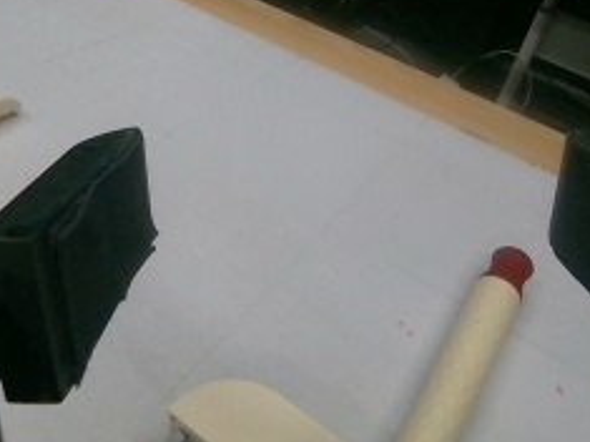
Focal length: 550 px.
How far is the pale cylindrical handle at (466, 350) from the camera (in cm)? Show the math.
Physical size ≈ 1.9 cm
Edges: (448, 341), (491, 362)
Size in pixels = √((491 − 448)² + (362 − 341)²) = 48 px
Depth = focal length × physical size / size in pixels = 550 × 1.9 / 48 = 21.8 cm
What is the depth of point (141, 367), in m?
0.22
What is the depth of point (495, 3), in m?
1.66
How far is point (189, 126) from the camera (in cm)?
35.8
